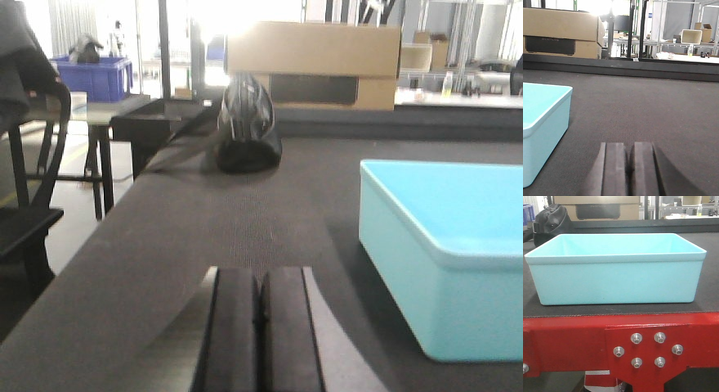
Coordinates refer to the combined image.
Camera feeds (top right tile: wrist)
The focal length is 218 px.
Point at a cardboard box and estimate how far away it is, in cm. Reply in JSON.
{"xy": [548, 32], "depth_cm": 102.7}
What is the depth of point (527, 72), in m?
1.011
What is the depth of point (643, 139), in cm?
49.9
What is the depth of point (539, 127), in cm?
33.3
